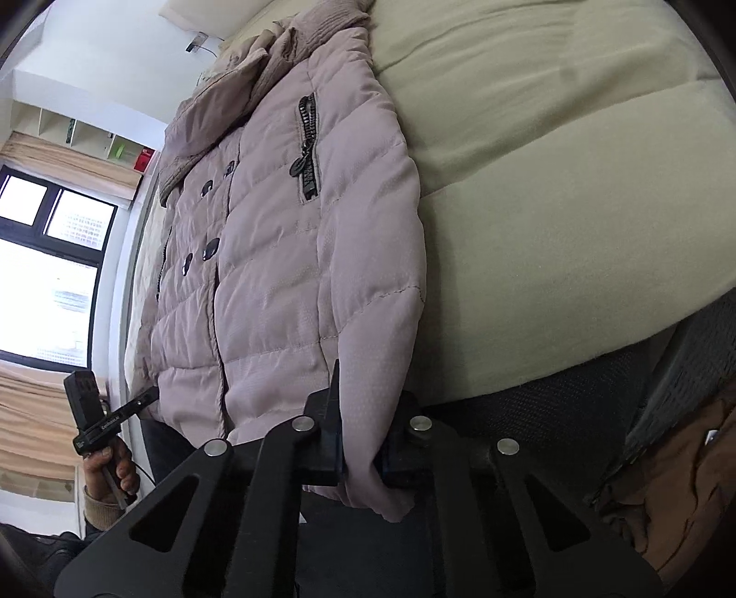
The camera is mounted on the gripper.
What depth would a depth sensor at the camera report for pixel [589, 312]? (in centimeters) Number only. 7.8
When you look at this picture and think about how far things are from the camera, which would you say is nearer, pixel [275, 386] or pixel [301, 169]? pixel [275, 386]
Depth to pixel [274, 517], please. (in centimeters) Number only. 4.2
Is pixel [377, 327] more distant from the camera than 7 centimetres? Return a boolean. true
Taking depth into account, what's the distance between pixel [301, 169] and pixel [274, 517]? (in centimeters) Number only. 17.4
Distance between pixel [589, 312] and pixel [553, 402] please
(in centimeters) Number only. 3.5
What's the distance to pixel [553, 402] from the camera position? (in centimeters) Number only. 7.5
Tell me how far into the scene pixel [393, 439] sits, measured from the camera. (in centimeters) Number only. 7.2
